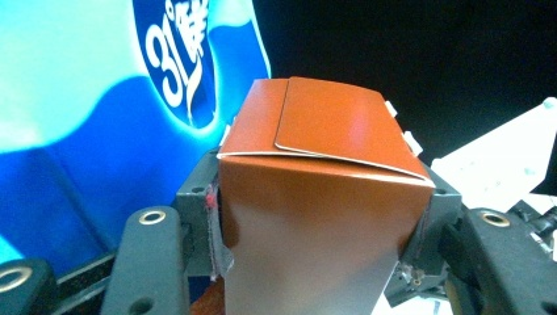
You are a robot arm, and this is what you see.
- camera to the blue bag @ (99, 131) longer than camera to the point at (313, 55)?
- No
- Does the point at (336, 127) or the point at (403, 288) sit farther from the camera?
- Between the point at (336, 127) and the point at (403, 288), the greater distance from the camera belongs to the point at (403, 288).
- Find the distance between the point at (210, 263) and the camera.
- Measured from the camera, the point at (210, 263) is 0.083 m away.
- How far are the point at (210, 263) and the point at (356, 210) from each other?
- The distance from the point at (210, 263) to the point at (356, 210) is 0.044 m.
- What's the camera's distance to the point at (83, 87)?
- As far as I can tell, the point at (83, 87) is 0.069 m from the camera.
